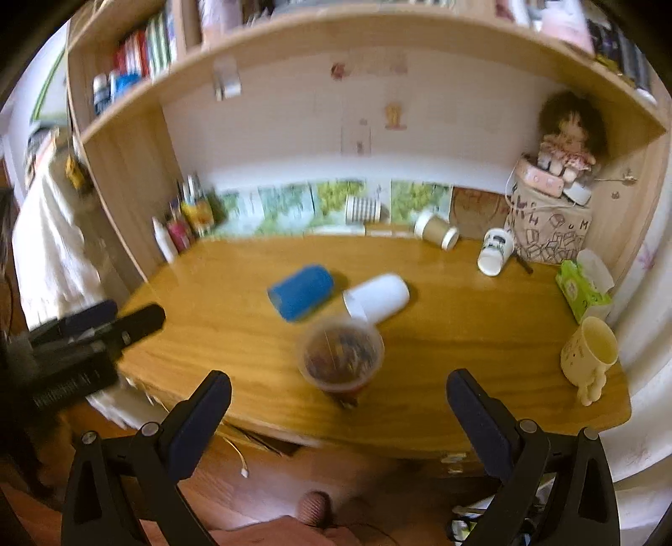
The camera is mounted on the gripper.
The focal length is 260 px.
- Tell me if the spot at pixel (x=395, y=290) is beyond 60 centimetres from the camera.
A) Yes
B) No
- B
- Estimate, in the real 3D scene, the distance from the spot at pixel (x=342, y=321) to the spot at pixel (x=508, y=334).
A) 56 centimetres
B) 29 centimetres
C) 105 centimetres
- B
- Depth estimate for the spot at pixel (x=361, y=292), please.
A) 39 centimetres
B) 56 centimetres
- A
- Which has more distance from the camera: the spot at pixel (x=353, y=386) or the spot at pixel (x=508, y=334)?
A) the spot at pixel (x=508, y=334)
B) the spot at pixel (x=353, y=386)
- A
